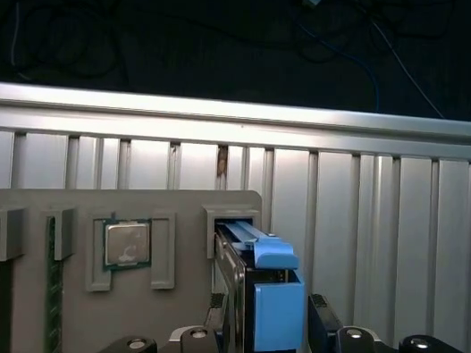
To fit around the processor chip at (128, 243), the fingers should spread 0.033 metres.
Looking through the camera, the processor chip at (128, 243) is about 0.270 metres away.
